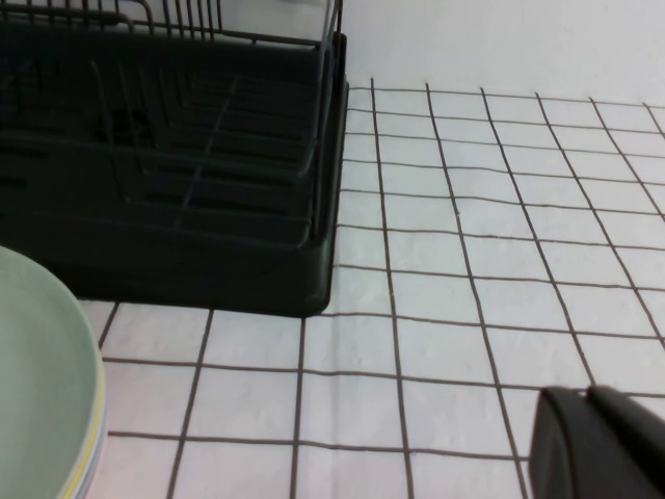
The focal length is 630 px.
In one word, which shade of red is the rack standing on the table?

Black.

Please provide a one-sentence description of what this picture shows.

The picture shows a black rack and a round, pale green object on a white surface marked with a grid of dark lines, with part of a dark gripper visible at the lower right.

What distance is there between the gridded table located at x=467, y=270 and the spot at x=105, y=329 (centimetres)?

about 22.4 cm

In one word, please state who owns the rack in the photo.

Unknown.

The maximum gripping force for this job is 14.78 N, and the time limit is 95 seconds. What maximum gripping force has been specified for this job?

The maximum gripping force is 14.78 N.

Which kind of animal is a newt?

An amphibian.

